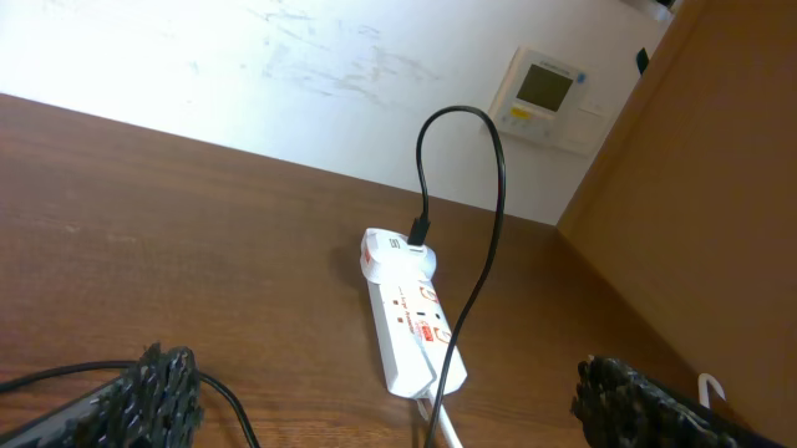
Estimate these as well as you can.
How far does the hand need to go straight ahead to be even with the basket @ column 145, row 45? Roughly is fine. not in the image
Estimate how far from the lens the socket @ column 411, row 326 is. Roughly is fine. 35cm
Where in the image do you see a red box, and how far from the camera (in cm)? can't see any red box
